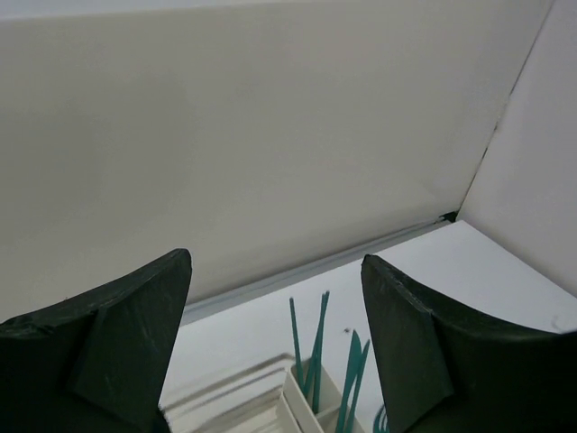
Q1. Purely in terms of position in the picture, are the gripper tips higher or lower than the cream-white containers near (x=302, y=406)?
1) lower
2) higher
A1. 2) higher

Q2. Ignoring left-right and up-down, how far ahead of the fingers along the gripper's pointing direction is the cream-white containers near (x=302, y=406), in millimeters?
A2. 5 mm

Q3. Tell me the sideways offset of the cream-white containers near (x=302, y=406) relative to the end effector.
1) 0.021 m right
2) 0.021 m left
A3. 1) 0.021 m right

